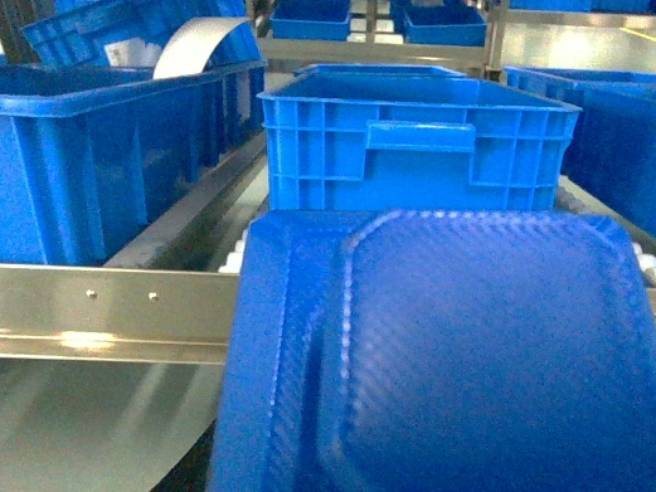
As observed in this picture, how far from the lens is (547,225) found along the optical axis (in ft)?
0.24

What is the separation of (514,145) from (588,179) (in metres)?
0.37

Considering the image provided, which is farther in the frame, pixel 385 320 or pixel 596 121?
pixel 596 121

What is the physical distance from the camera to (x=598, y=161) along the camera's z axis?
747 mm

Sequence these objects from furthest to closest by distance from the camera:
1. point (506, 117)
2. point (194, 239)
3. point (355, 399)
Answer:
point (194, 239)
point (506, 117)
point (355, 399)

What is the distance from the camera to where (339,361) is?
0.06 meters

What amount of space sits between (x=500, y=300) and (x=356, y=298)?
0.065ft

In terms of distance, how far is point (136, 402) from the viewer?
831 mm

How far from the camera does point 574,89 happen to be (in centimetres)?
82.6

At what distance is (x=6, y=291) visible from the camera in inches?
18.93

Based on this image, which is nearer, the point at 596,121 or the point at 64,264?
the point at 64,264

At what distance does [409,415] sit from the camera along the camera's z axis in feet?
0.20

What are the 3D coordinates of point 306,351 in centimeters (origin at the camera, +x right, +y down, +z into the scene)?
(-0.3, 1.5, 7.1)

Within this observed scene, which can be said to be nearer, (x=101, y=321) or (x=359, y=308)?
(x=359, y=308)

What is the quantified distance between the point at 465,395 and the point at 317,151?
45.6 cm

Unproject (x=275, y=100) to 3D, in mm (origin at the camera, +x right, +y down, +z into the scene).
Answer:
(-49, -138, 483)

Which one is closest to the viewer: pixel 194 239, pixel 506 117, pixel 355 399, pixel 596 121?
pixel 355 399

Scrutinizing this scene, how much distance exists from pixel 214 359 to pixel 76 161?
0.22m

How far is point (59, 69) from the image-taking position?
0.87 m

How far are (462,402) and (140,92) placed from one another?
1.858 ft

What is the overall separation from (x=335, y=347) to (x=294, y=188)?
464 millimetres

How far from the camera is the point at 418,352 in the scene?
6.5 centimetres

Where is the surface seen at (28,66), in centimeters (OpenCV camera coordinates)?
(-49.0, -29.6, 86.8)
